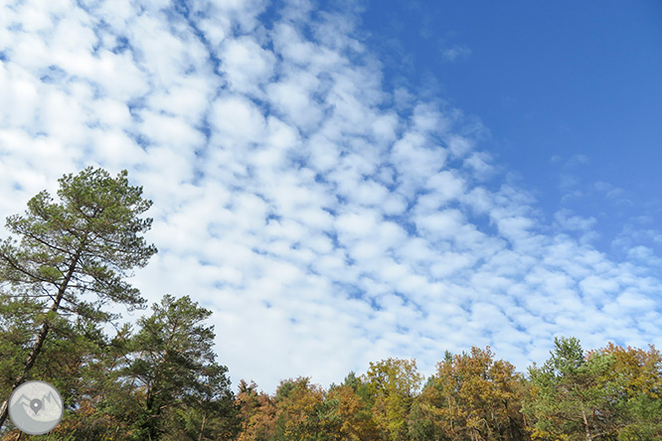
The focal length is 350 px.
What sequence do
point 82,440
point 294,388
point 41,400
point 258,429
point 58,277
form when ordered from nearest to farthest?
point 41,400 → point 58,277 → point 82,440 → point 258,429 → point 294,388

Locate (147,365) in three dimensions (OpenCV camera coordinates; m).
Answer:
(-13.11, 10.34, 25.30)

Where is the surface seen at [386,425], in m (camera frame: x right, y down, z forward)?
(6.68, 24.84, 42.84)

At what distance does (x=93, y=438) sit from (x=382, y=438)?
107ft

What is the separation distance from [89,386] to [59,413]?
21.7 metres

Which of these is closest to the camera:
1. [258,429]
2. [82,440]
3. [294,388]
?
[82,440]

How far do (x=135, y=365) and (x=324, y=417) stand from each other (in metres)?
21.6

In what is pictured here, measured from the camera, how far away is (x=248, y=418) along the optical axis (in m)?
62.2

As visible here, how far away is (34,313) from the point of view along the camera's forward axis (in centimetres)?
1639

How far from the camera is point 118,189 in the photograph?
69.1 ft

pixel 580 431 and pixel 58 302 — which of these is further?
pixel 580 431

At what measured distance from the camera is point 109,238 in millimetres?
19484

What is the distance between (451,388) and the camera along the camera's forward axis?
42.8m

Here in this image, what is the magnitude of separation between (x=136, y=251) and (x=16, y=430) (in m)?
12.9

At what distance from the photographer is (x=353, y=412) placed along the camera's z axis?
40.9 meters

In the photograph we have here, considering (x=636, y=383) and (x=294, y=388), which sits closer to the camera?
(x=636, y=383)

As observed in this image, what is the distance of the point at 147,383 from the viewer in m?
25.9

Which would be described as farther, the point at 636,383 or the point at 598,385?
the point at 636,383

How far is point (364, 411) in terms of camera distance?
4447 centimetres

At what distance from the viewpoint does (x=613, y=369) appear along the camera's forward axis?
125ft

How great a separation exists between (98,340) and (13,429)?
22.9 feet

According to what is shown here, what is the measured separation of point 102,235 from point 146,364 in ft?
36.7

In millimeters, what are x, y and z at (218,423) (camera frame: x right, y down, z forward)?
(-9736, 17542, 30547)
